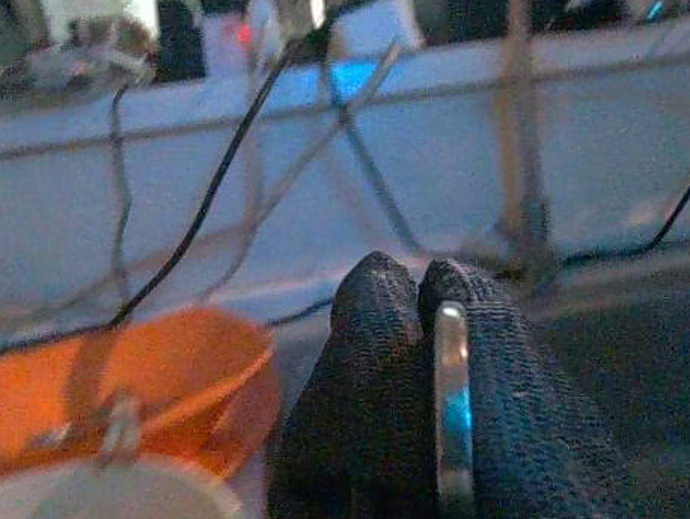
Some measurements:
[INFO] farther item, point x=86, y=103 vs the thin metal utensil at pixel x=451, y=432: point x=86, y=103
[INFO] estimated depth of point x=464, y=239: 59 cm
[INFO] depth at point x=555, y=310: 53 cm
